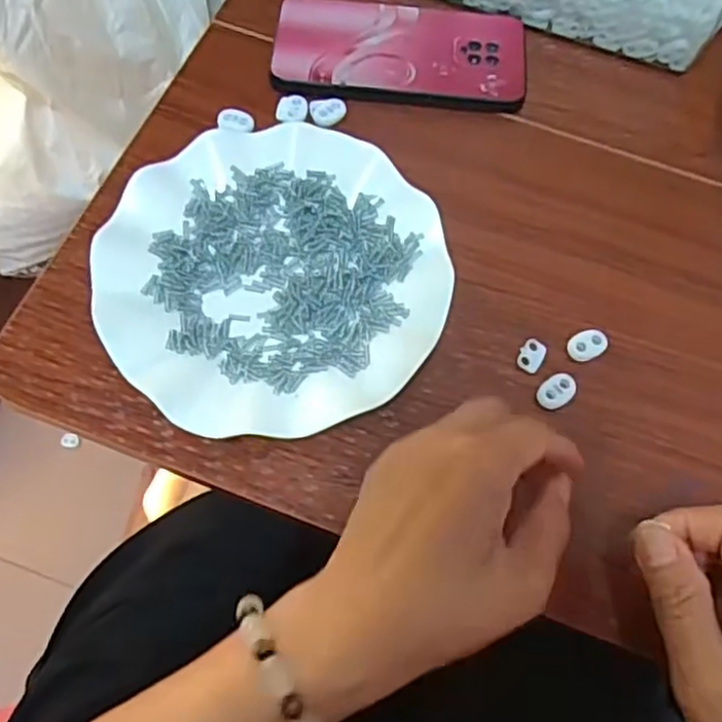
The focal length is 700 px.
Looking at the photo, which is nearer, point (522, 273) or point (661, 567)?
point (661, 567)

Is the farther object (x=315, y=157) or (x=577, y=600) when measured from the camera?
(x=315, y=157)

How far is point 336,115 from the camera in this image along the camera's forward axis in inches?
17.29

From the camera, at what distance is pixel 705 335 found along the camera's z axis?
1.281ft

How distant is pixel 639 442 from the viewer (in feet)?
1.197

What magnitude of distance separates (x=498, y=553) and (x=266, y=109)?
0.310 metres

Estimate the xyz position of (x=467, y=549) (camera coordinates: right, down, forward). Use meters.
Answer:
(0.039, 0.069, 0.254)

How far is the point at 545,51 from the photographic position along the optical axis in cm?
48.1

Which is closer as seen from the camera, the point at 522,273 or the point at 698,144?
the point at 522,273

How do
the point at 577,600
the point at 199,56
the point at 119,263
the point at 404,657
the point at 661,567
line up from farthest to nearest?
the point at 199,56, the point at 119,263, the point at 577,600, the point at 661,567, the point at 404,657

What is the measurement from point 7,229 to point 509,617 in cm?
68.9

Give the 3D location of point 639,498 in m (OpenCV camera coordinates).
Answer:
(0.142, 0.070, 0.355)

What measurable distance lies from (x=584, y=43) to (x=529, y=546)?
0.374m

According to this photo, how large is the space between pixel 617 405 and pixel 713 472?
0.187 feet

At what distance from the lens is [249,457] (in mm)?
354

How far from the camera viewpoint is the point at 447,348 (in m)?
0.389

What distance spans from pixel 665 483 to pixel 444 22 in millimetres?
326

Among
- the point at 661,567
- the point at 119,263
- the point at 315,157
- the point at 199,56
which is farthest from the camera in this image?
the point at 199,56

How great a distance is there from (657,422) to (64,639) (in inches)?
15.11

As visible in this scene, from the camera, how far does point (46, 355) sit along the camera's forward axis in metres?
0.367

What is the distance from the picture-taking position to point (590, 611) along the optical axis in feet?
1.093

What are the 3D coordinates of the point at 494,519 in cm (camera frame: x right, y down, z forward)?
(5.0, 5.9, 25.9)

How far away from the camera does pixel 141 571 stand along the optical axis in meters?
0.451
